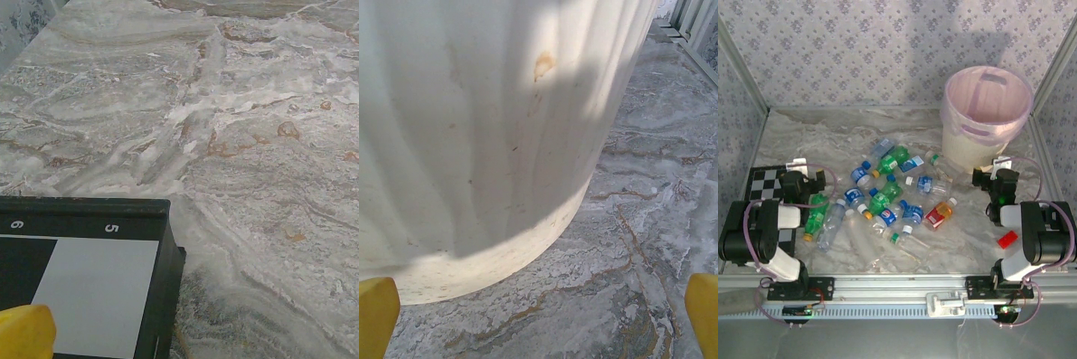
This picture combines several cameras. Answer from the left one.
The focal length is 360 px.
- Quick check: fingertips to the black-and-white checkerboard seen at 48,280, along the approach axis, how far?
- Roughly 2.9 cm ahead of the tips.
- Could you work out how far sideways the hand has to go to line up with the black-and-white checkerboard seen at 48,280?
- Around 6.4 cm left.
